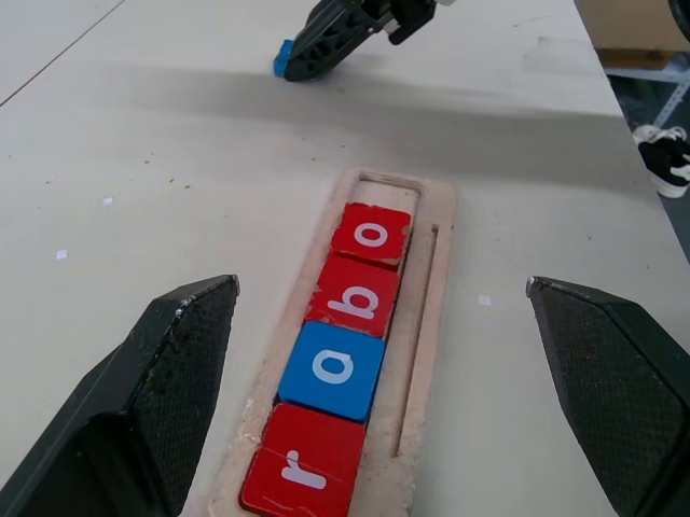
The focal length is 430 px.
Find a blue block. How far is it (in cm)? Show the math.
Pixel: (334, 365)
Edges: (290, 358), (375, 382)
Apparent span = √((375 - 290)² + (382 - 358)²) = 88 px
True span ≈ 3.2 cm
Depth = focal length × true span / apparent span = 430 × 3.2 / 88 = 15.6 cm
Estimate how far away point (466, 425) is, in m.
0.147
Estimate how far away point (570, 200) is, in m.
0.220
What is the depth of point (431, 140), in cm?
25.2
